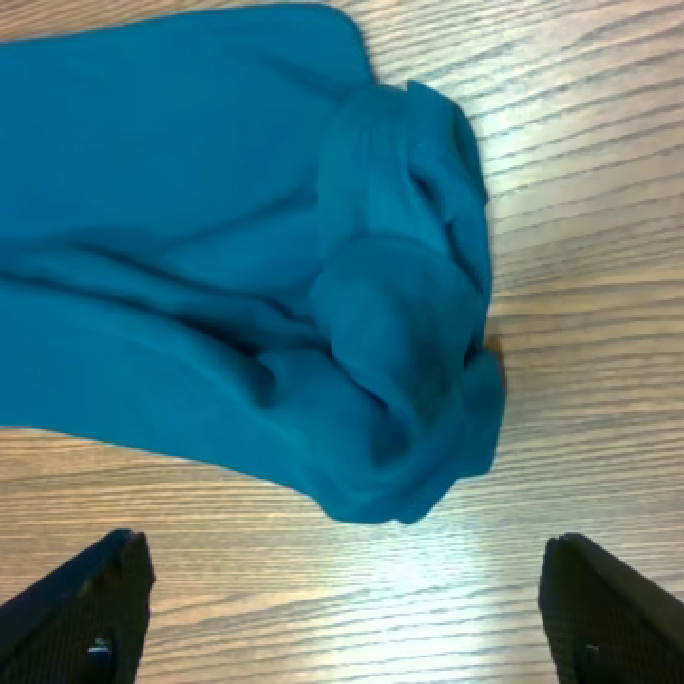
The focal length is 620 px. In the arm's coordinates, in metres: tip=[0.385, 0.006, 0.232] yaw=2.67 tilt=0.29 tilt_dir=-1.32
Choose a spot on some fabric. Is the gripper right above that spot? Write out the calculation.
Fabric: at (118, 236)
Going straight down, the gripper lands at: (429, 325)
Error right in the image ≈ -0.180 m
Error up in the image ≈ 0.036 m
Image right, in the arm's axes = (cos(yaw), sin(yaw)) = (cos(2.67), sin(2.67)) = (-0.891, 0.454)
Image up, in the arm's axes = (-sin(yaw), cos(yaw)) = (-0.454, -0.891)
Move = error right * image right + error up * image up = -0.180 * (-0.891, 0.454) + 0.036 * (-0.454, -0.891) = (0.144, -0.114) m
Target = tip + move = (0.385, 0.006) + (0.144, -0.114) = (0.529, -0.108) m
Distance to move = sqrt(0.144^2 + (-0.114)^2) = 0.184 m
Lined up (within 0.02 m)? 0.184 >= 0.02, so no
